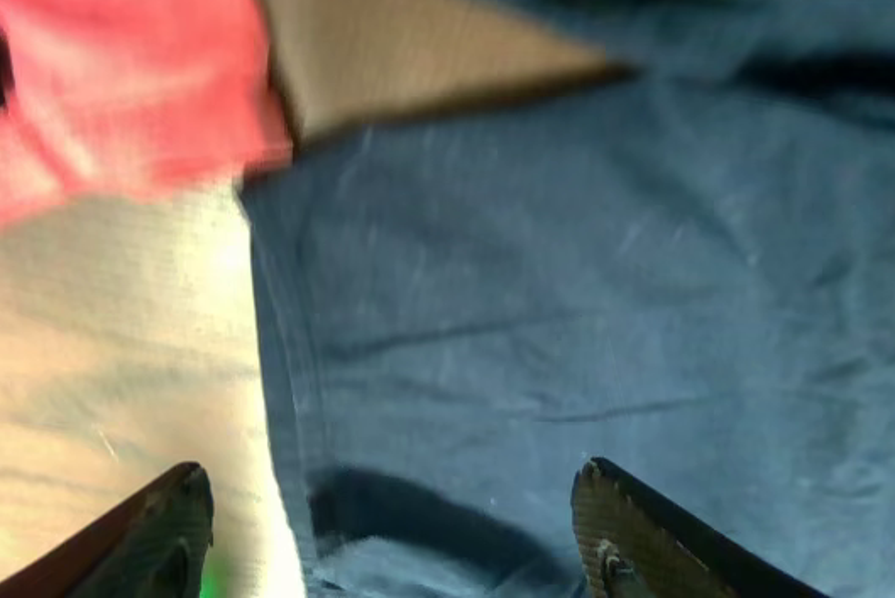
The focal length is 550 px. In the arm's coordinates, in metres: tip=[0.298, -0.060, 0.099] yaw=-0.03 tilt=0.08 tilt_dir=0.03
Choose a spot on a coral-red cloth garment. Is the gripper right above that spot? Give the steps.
Coral-red cloth garment: at (139, 114)
Spot straight below the gripper: (367, 253)
Error right in the picture ≈ -0.067 m
Error up in the picture ≈ 0.049 m
Picture right, in the arm's axes = (cos(yaw), sin(yaw)) = (cos(-0.03), sin(-0.03)) = (1.000, -0.030)
Picture up, in the arm's axes = (-sin(yaw), cos(yaw)) = (0.030, 1.000)
Move = error right · picture right + error up · picture up = -0.067 · (1.000, -0.030) + 0.049 · (0.030, 1.000) = (-0.066, 0.051) m
Goal = tip + move = (0.298, -0.060) + (-0.066, 0.051) = (0.232, -0.009) m
Distance to move = √((-0.066)² + 0.051²) = 0.083 m
Lined up (within 0.02 m)? 0.083 ≥ 0.02, so no
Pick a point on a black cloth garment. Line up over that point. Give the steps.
Black cloth garment: at (604, 273)
Spot straight below the gripper: (367, 253)
Error right in the picture ≈ 0.087 m
Error up in the picture ≈ -0.008 m
Picture right, in the arm's axes = (cos(yaw), sin(yaw)) = (cos(-0.03), sin(-0.03)) = (1.000, -0.030)
Picture up, in the arm's axes = (-sin(yaw), cos(yaw)) = (0.030, 1.000)
Move = error right · picture right + error up · picture up = 0.087 · (1.000, -0.030) + (-0.008) · (0.030, 1.000) = (0.087, -0.011) m
Goal = tip + move = (0.298, -0.060) + (0.087, -0.011) = (0.385, -0.071) m
Distance to move = √(0.087² + (-0.011)²) = 0.088 m
Lined up before moving (within 0.02 m)? 0.088 ≥ 0.02, so no
